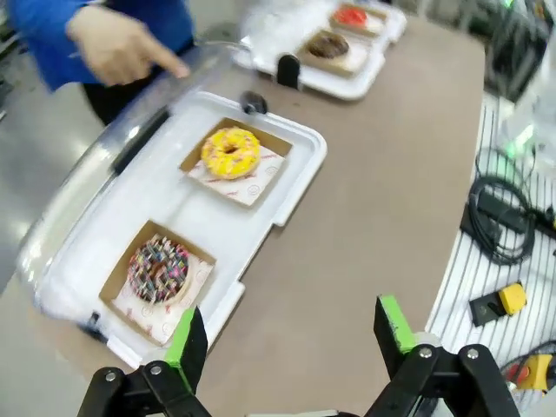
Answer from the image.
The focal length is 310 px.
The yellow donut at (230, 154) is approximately 4 in in width.
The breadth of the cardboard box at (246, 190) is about 6 in.
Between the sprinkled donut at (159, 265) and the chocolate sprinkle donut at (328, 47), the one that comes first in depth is the sprinkled donut.
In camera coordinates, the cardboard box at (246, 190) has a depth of 19 in.
